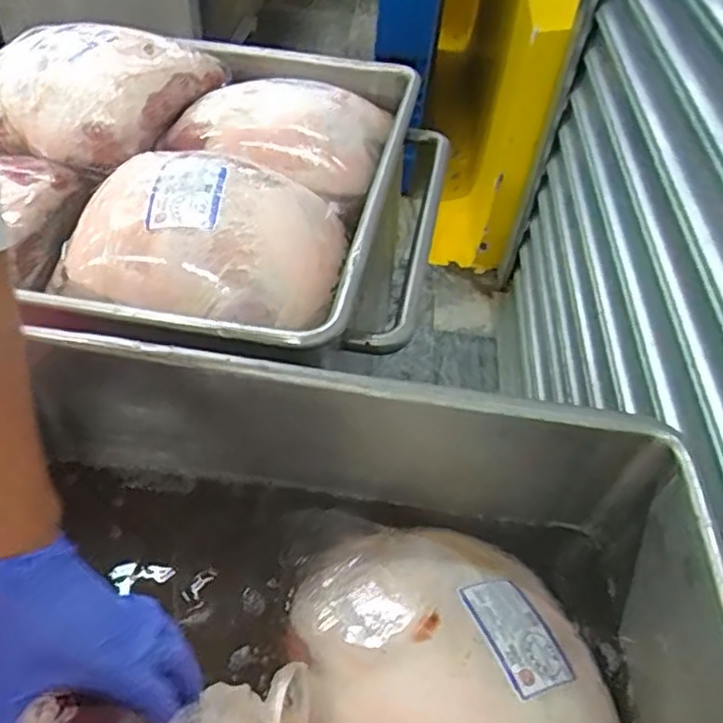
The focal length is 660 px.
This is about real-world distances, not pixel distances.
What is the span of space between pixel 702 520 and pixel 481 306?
122.6 cm

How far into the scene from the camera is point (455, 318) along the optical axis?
1.704m

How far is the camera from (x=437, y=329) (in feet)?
5.584

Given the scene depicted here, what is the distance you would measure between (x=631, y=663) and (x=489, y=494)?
0.202 metres

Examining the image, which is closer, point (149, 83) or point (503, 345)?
point (149, 83)

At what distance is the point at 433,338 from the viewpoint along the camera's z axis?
1.666 metres

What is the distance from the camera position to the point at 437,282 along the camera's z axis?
1844 millimetres

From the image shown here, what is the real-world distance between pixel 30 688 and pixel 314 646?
0.917ft

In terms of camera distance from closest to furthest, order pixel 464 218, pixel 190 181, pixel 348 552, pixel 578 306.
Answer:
1. pixel 348 552
2. pixel 190 181
3. pixel 578 306
4. pixel 464 218

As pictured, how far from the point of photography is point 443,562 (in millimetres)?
650

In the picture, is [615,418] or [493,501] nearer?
[615,418]

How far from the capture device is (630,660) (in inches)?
24.39

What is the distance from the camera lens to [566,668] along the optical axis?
58.2 centimetres

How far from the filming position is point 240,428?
0.690m

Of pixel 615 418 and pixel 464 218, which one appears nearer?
pixel 615 418

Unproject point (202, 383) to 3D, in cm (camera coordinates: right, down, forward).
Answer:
(-15.4, 2.1, 64.2)

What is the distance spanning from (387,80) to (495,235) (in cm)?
75.1

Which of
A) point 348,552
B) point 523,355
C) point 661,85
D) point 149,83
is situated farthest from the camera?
point 523,355

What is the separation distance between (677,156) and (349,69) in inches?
23.34

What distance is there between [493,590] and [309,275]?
0.379 metres

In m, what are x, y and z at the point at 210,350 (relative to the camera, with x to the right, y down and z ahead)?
(-0.143, -0.010, 0.623)

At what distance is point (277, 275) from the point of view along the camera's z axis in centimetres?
72.2

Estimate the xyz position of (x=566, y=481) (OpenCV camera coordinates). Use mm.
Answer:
(210, 123, 677)
